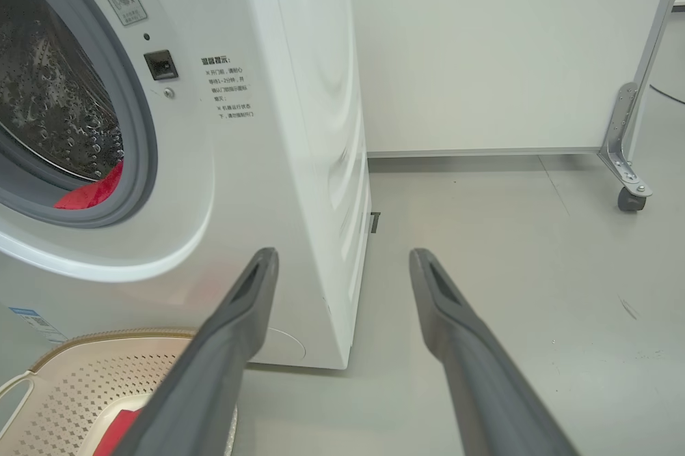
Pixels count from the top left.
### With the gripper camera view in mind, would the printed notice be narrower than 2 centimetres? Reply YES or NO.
NO

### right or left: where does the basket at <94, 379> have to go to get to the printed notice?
right

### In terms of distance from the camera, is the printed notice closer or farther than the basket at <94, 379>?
closer

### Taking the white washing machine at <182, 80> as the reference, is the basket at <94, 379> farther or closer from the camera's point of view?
farther

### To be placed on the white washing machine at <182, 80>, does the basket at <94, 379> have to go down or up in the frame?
up

